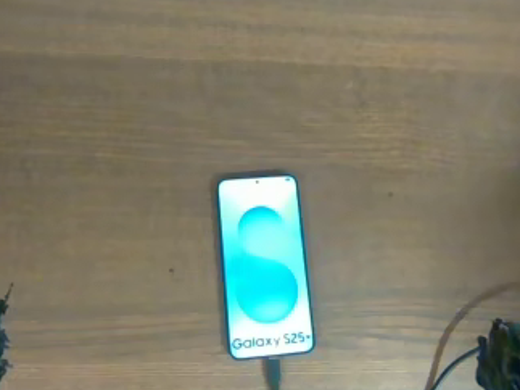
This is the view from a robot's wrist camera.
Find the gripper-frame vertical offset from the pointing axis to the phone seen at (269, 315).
Down: 25.2 cm.

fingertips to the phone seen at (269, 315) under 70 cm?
Yes.

